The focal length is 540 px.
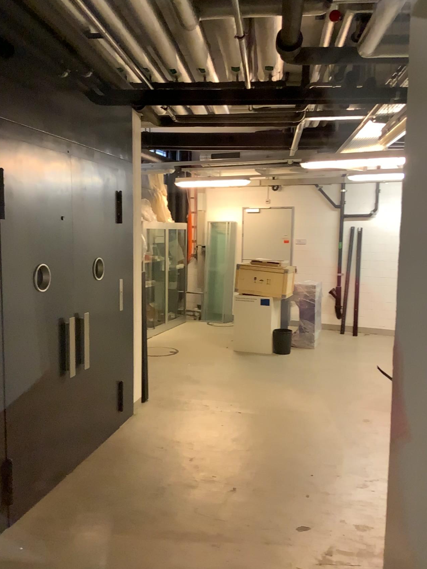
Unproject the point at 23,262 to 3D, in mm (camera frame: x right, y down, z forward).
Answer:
(-943, -109, 2672)

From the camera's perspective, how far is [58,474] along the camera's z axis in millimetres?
3984

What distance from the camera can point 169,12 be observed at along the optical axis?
112 inches

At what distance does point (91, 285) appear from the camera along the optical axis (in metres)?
4.56

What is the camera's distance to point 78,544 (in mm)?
3175

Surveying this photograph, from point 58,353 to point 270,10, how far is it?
2.76 metres

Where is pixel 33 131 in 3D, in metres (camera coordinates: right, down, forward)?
(-0.80, -0.68, 2.38)

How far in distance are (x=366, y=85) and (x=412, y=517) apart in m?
1.86

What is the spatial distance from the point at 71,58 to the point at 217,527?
9.20 ft

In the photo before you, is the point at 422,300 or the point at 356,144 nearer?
the point at 422,300

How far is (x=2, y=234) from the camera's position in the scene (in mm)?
2518

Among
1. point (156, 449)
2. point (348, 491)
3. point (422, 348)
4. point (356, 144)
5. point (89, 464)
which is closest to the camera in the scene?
point (422, 348)

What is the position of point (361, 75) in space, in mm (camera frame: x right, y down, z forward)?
(619, -874, 2248)

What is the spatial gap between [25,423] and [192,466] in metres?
1.36

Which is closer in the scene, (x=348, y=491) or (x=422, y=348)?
(x=422, y=348)

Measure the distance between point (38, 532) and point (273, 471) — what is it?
1753mm

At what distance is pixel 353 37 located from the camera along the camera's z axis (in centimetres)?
243

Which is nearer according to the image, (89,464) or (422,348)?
(422,348)

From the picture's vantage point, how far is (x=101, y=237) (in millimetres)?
4683

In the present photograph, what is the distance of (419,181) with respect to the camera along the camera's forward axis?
82 cm

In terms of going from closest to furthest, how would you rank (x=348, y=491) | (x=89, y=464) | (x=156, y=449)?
(x=348, y=491) < (x=89, y=464) < (x=156, y=449)

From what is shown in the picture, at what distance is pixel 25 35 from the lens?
2.37 meters

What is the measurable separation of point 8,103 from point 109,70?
47 cm
